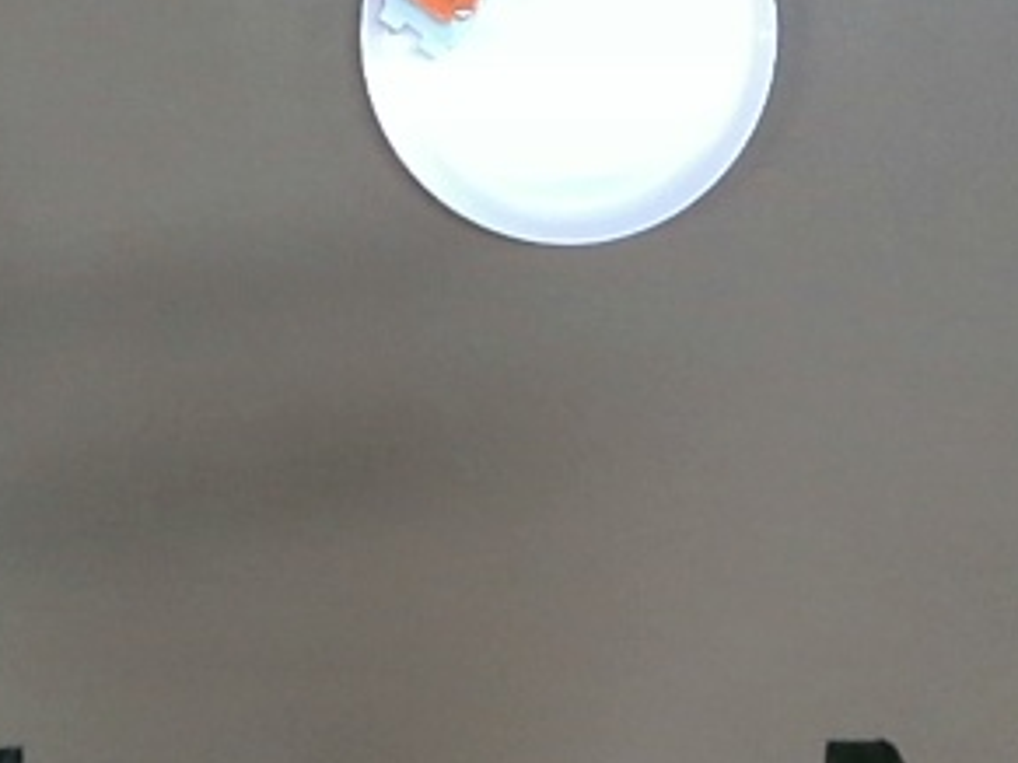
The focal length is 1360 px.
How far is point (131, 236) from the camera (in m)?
0.635
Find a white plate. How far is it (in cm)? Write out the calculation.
Location: (603, 89)
Opposite edges: (362, 35), (774, 35)
Size in pixels = 774 - 362 = 412 px
Physical size ≈ 18.3 cm
Depth = focal length × physical size / size in pixels = 1360 × 18.3 / 412 = 60.4 cm
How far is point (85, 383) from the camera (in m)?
0.647
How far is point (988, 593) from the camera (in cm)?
65.8
